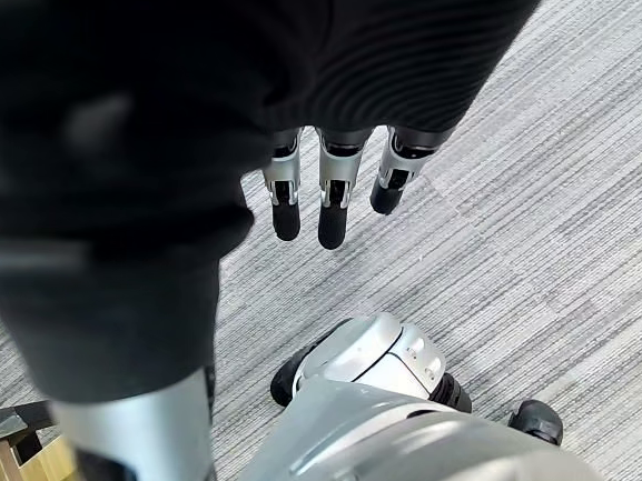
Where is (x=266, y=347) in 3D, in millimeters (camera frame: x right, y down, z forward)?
(-88, 172, 529)

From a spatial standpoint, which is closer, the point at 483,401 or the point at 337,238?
the point at 337,238

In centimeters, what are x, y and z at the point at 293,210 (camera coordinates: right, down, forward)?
(-1.4, -1.5, 16.5)

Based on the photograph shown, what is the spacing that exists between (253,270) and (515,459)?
0.48 meters

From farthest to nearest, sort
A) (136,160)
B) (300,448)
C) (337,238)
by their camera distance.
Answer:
(337,238) → (300,448) → (136,160)

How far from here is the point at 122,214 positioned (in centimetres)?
4.4

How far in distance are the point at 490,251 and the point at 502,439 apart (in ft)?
1.39

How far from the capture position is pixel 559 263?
497mm

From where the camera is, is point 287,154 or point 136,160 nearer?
point 136,160

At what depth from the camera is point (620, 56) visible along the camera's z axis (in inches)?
21.03

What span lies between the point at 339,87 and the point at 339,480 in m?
0.14

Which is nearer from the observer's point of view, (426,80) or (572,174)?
(426,80)

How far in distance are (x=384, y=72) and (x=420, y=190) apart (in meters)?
0.50

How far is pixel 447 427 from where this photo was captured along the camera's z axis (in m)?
0.14

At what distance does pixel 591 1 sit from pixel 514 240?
0.42m

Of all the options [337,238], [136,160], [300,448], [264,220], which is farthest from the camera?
[264,220]

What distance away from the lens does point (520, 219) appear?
51.4 centimetres

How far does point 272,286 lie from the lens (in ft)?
1.80

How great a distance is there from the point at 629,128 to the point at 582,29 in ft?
0.58

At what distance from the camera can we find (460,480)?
112 mm

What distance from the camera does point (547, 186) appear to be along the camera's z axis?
51.7 centimetres

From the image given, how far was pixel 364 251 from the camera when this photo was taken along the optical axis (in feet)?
1.76

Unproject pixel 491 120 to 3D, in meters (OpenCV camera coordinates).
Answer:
(0.269, -0.190, 0.549)
